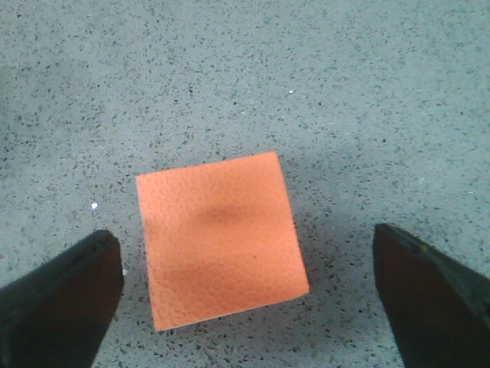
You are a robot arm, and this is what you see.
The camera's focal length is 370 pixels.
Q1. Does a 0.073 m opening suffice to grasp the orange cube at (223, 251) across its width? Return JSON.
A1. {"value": true}

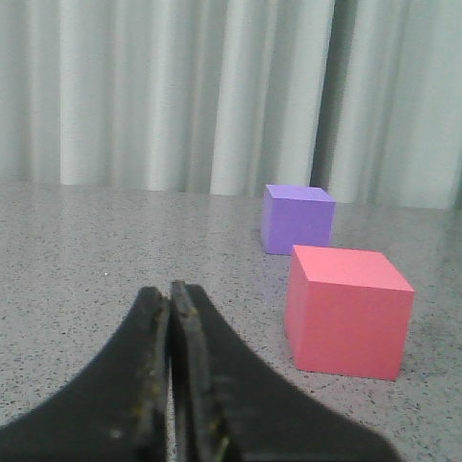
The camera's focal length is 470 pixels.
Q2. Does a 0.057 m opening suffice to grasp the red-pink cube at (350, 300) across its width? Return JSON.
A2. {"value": false}

